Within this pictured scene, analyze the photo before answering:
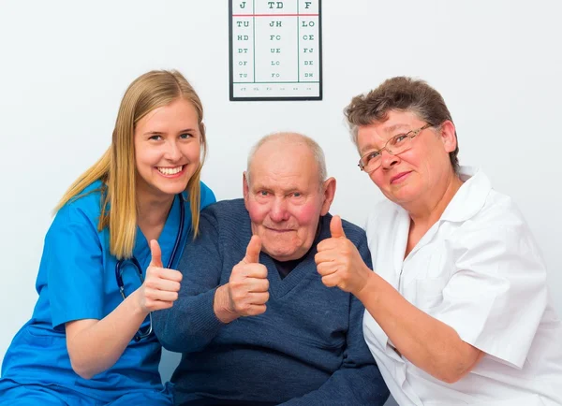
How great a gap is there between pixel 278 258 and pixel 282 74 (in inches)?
37.2

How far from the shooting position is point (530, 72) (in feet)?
8.87

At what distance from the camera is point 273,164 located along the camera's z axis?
1897mm

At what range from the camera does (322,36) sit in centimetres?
267

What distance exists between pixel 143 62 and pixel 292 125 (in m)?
0.60

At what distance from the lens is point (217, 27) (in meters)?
2.65

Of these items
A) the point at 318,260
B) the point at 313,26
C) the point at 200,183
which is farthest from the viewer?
the point at 313,26

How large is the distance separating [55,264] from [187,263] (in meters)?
0.34

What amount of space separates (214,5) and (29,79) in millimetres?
745

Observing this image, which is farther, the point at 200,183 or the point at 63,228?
the point at 200,183

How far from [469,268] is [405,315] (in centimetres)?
20

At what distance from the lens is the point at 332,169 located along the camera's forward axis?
2.68 metres

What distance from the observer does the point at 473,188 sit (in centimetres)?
180

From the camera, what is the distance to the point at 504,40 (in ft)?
8.80

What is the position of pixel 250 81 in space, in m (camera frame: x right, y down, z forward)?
(-0.11, -0.45, 2.66)

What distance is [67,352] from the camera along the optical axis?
1.87 m

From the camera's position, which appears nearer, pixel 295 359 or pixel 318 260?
pixel 318 260

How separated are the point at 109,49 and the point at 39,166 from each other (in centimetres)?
52

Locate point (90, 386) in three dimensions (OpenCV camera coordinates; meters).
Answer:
(-0.50, 0.48, 1.88)

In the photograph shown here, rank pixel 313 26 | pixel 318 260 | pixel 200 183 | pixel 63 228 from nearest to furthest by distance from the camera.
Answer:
1. pixel 318 260
2. pixel 63 228
3. pixel 200 183
4. pixel 313 26

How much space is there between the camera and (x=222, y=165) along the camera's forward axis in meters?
2.67

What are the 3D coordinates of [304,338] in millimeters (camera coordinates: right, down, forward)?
(63, 356, 1888)
